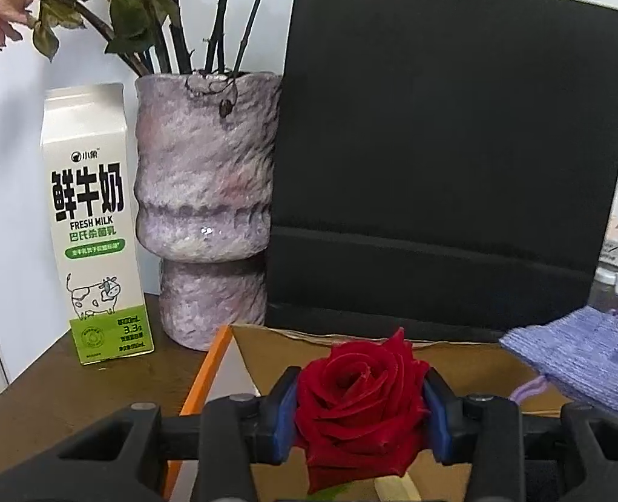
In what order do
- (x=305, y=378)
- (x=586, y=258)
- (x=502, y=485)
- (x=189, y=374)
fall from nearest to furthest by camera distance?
(x=502, y=485) < (x=305, y=378) < (x=586, y=258) < (x=189, y=374)

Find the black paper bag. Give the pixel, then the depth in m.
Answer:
[450, 154], 0.299 m

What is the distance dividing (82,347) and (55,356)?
0.045 metres

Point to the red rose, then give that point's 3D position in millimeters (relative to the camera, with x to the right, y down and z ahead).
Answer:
(365, 401), at (15, 41, 118)

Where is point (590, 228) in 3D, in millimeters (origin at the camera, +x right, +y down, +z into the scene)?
(202, -18, 281)

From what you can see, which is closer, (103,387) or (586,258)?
(586,258)

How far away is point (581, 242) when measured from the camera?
0.943 ft

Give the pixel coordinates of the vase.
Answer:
(204, 202)

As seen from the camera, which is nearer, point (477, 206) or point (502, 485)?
point (502, 485)

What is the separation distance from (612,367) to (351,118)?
0.757 feet

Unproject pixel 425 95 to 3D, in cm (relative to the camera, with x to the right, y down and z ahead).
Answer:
(7.8, -10.8, 29.1)

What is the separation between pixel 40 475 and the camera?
0.200 feet

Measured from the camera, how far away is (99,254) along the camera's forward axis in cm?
34.0

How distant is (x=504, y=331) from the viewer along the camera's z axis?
0.328 m

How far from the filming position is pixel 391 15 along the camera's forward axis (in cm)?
27.9

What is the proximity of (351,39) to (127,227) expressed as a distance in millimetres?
222

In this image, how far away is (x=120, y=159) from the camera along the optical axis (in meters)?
0.324

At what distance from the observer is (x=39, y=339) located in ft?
2.037

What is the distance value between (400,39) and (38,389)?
1.304ft

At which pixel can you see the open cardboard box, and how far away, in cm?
(461,366), 30.7 cm

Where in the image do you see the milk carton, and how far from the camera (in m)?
(92,226), 0.330 m

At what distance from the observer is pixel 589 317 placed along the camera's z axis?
195mm
